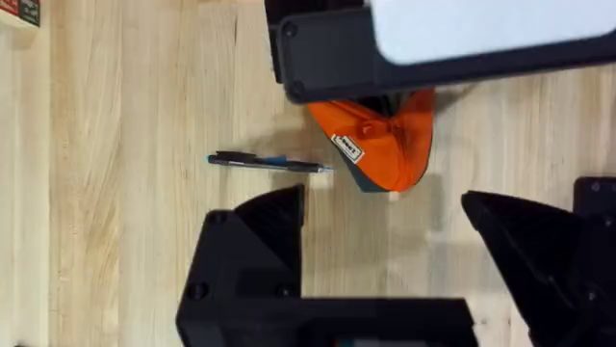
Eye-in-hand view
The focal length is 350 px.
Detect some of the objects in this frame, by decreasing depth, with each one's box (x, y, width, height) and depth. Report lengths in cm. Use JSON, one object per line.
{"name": "black pen", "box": [208, 151, 123, 23], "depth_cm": 40.2}
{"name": "orange cap", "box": [309, 89, 126, 103], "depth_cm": 32.1}

